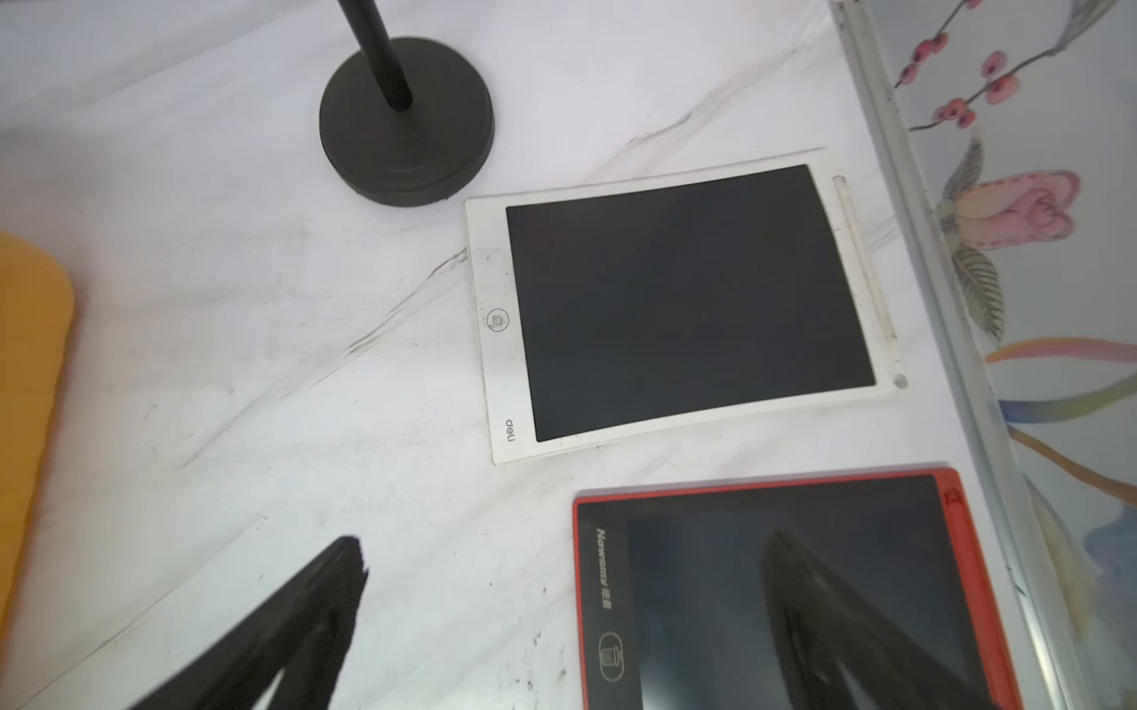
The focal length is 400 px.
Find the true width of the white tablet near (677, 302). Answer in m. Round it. 0.15 m.
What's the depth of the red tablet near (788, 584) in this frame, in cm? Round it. 9 cm.
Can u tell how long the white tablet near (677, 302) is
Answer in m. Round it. 0.26 m.
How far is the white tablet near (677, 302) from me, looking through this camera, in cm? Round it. 25 cm.
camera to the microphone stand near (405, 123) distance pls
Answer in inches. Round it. 10 in.
